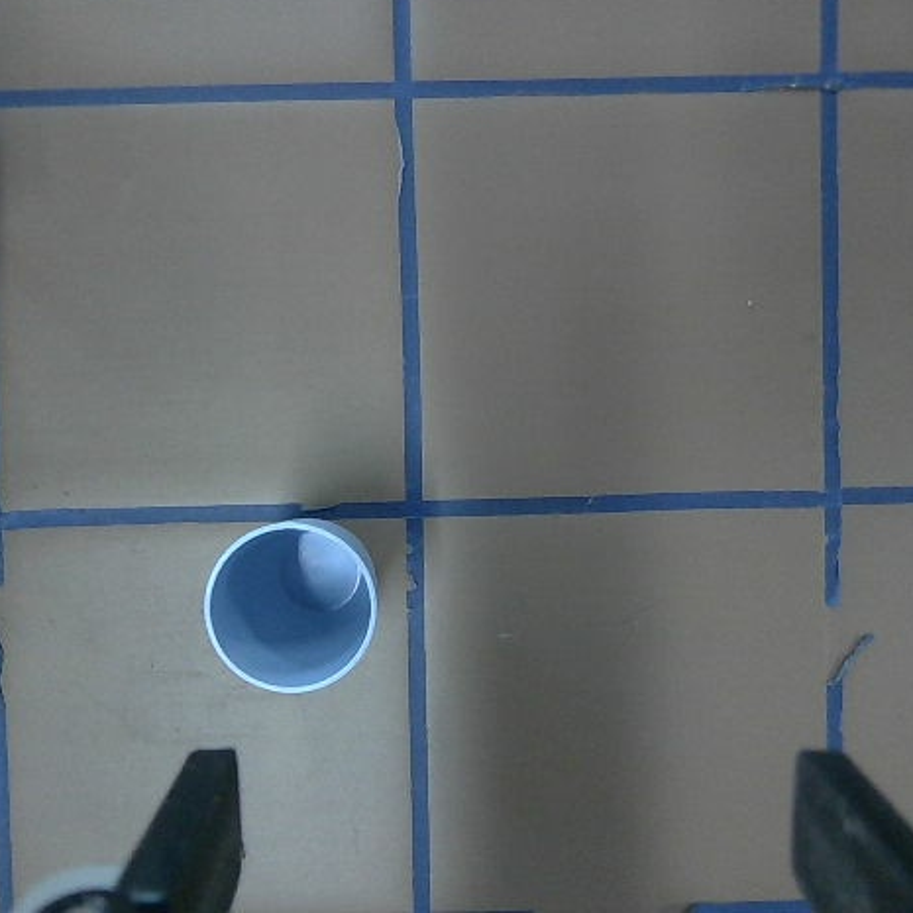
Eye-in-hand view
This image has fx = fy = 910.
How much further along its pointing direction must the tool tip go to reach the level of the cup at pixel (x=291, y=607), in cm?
35.0 centimetres.
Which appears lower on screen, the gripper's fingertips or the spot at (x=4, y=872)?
The spot at (x=4, y=872).
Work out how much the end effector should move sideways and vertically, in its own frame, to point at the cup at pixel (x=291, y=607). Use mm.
99 millimetres to the left and 75 millimetres down.
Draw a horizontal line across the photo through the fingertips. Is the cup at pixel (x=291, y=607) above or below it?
Above.
